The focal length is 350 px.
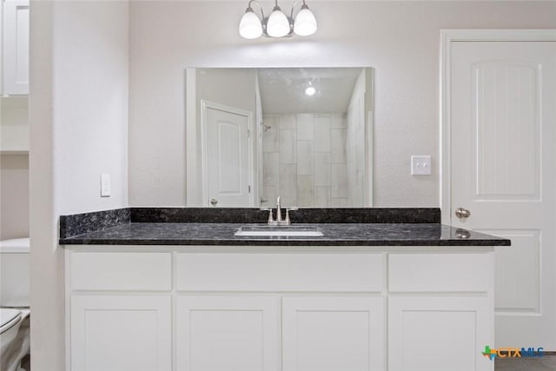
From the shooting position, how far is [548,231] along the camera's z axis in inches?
79.3

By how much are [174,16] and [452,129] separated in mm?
1749

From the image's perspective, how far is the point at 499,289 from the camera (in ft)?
6.63

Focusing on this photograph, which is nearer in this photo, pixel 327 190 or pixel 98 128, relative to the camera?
pixel 98 128

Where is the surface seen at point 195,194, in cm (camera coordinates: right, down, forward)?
(-49, 5, 204)

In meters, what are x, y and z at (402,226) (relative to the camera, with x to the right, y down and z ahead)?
(0.68, 0.22, 1.91)

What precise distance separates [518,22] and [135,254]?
2396mm

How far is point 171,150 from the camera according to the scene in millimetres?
2053

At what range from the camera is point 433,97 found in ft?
6.63

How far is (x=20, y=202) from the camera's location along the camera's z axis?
6.64 ft

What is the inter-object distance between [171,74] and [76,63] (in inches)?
23.4

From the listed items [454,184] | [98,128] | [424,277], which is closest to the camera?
[424,277]

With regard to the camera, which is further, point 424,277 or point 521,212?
point 521,212

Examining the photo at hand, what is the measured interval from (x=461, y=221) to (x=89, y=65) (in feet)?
7.00

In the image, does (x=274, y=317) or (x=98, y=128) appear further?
(x=98, y=128)

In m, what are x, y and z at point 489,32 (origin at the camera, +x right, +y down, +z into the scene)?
(1.21, -0.88, 1.99)

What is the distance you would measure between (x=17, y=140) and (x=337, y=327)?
1.93m

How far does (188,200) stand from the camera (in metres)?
2.04

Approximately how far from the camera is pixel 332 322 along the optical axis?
1.40 metres

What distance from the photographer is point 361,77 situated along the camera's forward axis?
6.62 ft

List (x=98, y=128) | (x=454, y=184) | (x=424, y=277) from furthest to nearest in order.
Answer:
(x=454, y=184), (x=98, y=128), (x=424, y=277)

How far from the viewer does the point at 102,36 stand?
174cm

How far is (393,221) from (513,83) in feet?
3.46
